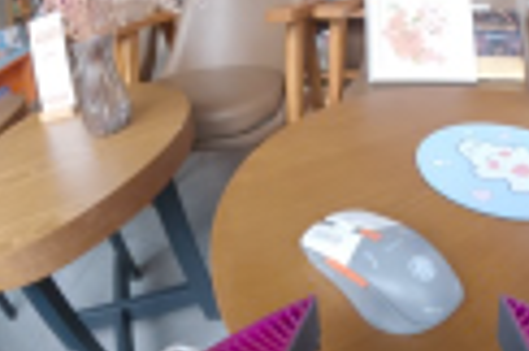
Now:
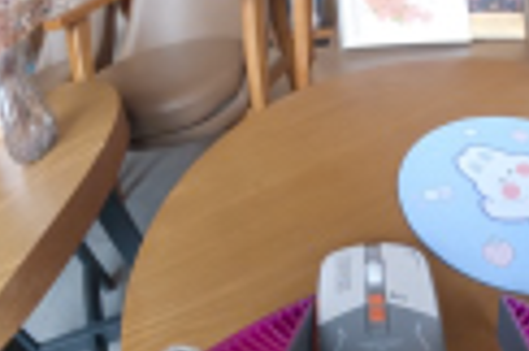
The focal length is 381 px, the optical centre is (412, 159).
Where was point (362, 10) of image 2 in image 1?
[386, 51]
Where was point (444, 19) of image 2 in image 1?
[455, 61]
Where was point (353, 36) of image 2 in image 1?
[378, 72]
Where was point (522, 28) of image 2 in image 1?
[522, 71]
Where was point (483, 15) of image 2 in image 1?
[488, 59]
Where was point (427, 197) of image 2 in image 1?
[435, 163]
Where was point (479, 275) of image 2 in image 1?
[467, 204]
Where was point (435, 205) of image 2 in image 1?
[440, 168]
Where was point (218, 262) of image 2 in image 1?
[291, 192]
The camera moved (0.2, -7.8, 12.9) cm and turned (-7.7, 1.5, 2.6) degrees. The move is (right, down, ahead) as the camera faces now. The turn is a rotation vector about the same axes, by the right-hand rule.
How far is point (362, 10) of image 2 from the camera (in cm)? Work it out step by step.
Same point in image 1: (386, 51)
Lens distortion: too large to triangulate
Depth by eye ≈ 72.7 cm
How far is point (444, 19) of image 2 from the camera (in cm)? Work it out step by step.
Same point in image 1: (455, 61)
Lens distortion: too large to triangulate
Depth by eye ≈ 78.8 cm
